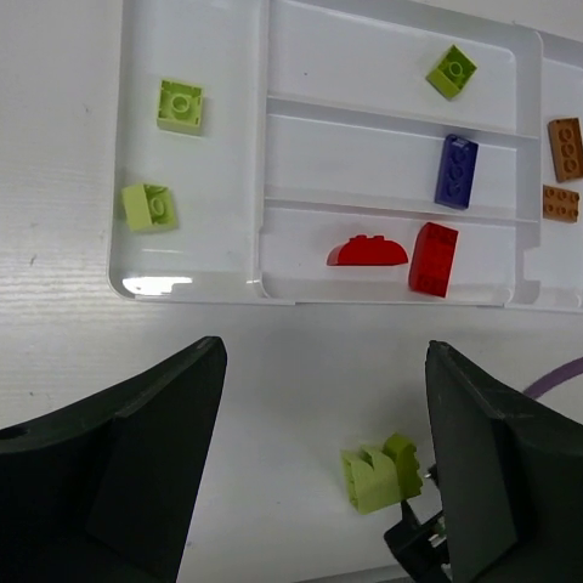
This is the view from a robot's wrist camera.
Prompt: To put the white tray at pixel 351,49 where the blue brick at pixel 457,170 is, should it go right or left in the photo?
Response: right

Prompt: To get the blue brick at pixel 457,170 to the white tray at pixel 351,49, which way does it have to go in the frame: down or up?
Response: up

